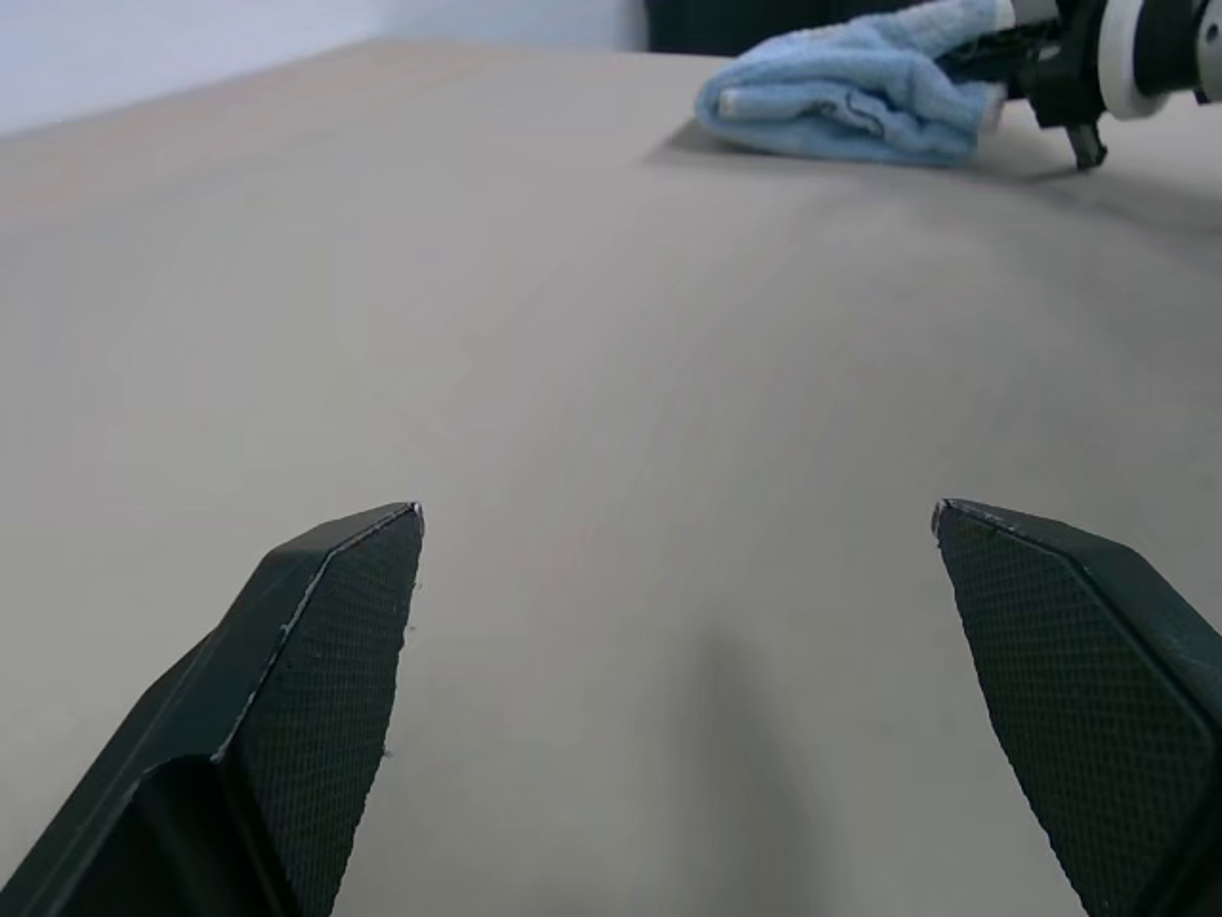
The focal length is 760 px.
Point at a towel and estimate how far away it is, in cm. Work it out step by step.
Location: (850, 90)
Edge pixels: (707, 83), (982, 83)
Size in pixels = 982 - 707 = 275 px
Real size ≈ 13.3 cm
Distance = focal length · real size / size in pixels = 760 · 13.3 / 275 = 36.8 cm
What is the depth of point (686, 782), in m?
0.12
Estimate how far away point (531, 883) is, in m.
0.10
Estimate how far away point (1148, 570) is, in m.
0.07
